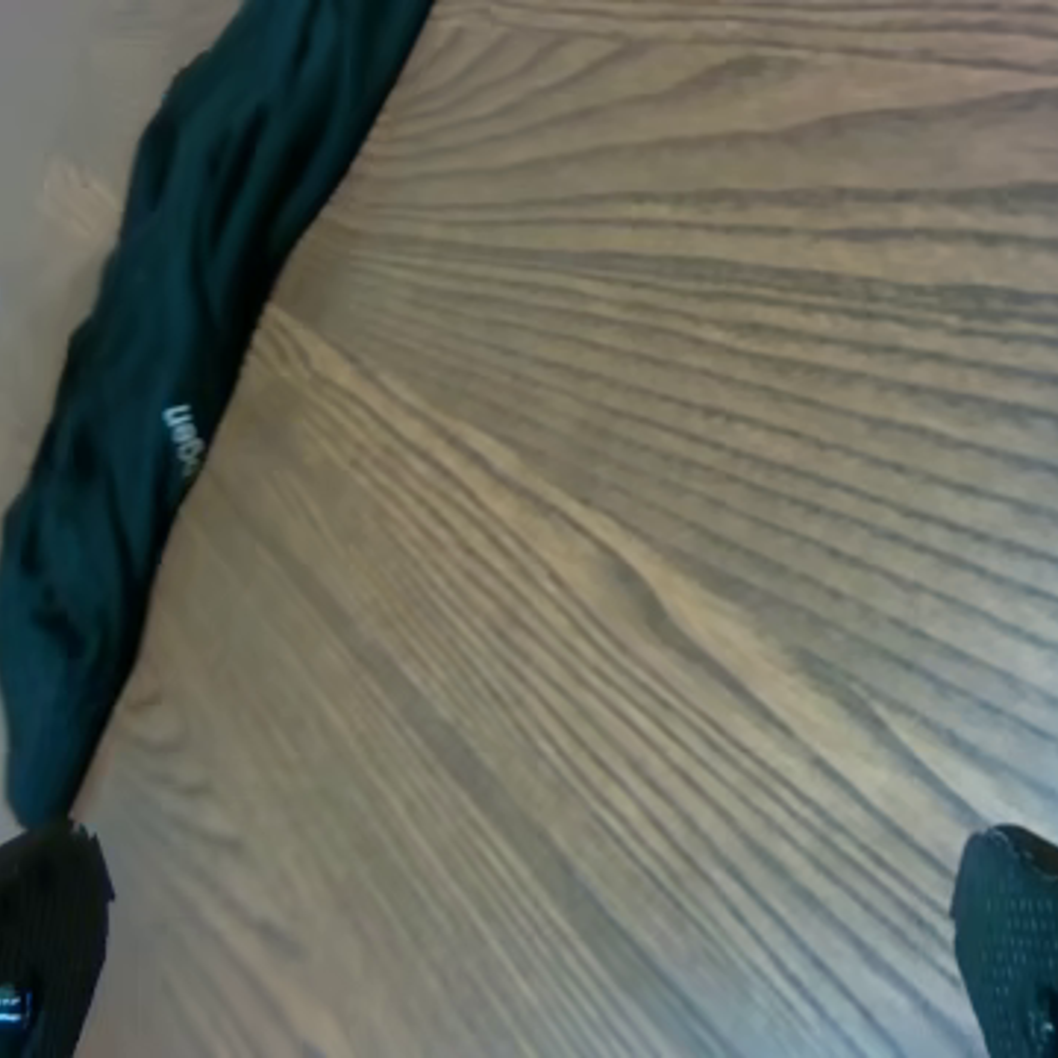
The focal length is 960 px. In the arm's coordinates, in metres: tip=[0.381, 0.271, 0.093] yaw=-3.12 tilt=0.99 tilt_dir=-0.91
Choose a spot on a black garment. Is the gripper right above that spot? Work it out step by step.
Black garment: pixel (274, 104)
Spot straight below the gripper: (927, 854)
Offset right in the image ≈ -0.225 m
Offset up in the image ≈ 0.284 m
Image right, in the arm's axes = (cos(yaw), sin(yaw)) = (cos(-3.12), sin(-3.12)) = (-1.000, -0.022)
Image up, in the arm's axes = (-sin(yaw), cos(yaw)) = (0.022, -1.000)
Move = offset right × image right + offset up × image up = -0.225 × (-1.000, -0.022) + 0.284 × (0.022, -1.000) = (0.231, -0.279) m
New position = tip + move = (0.381, 0.271) + (0.231, -0.279) = (0.612, -0.008) m
Distance to move = √(0.231² + (-0.279)²) = 0.362 m
Lined up (within 0.02 m)? 0.362 ≥ 0.02, so no
